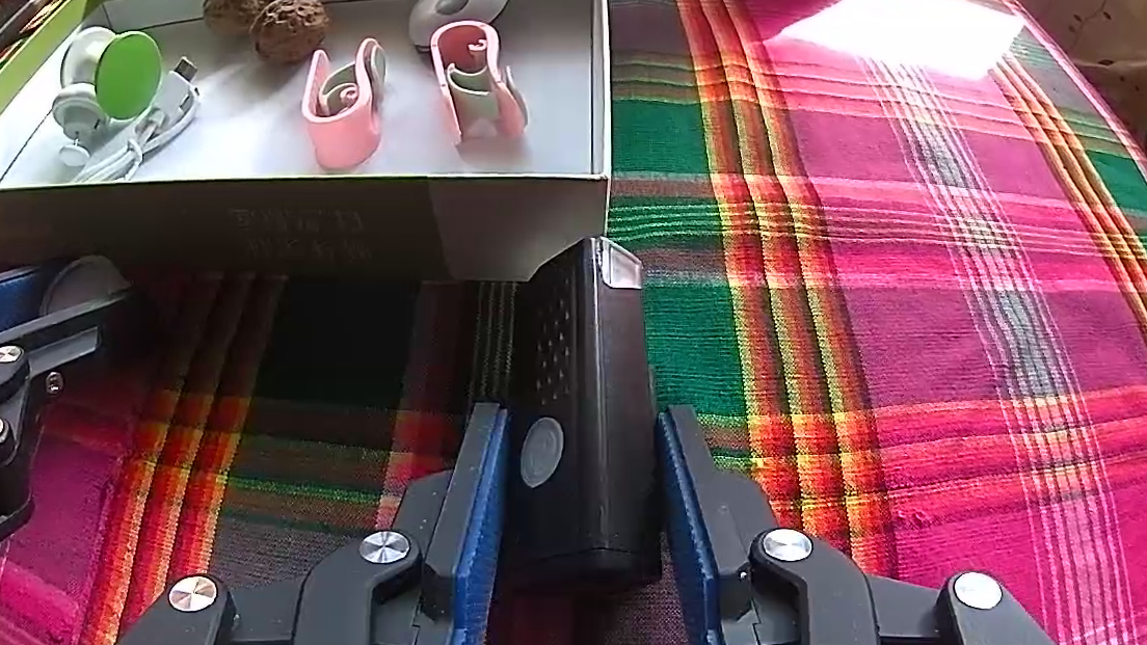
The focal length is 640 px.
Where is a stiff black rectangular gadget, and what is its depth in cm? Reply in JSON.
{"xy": [581, 399], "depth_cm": 10.6}
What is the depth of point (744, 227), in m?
0.165
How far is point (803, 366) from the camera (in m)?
0.140
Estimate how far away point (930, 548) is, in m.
0.111
